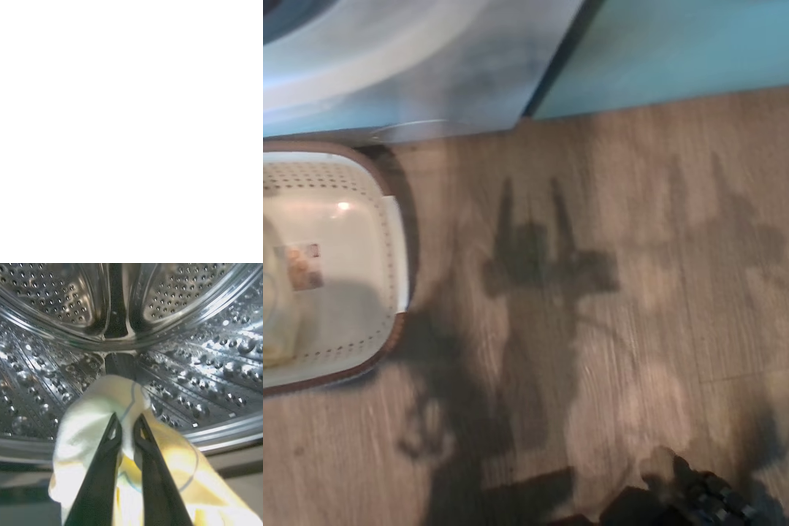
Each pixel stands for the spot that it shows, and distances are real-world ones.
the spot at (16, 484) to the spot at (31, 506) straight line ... 2.2 cm
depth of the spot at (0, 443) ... 15.4 cm
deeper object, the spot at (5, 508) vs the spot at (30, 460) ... the spot at (30, 460)
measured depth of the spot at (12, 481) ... 14.4 cm
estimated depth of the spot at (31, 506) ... 14.0 cm
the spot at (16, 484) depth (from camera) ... 14.5 cm
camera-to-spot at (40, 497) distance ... 14.8 cm
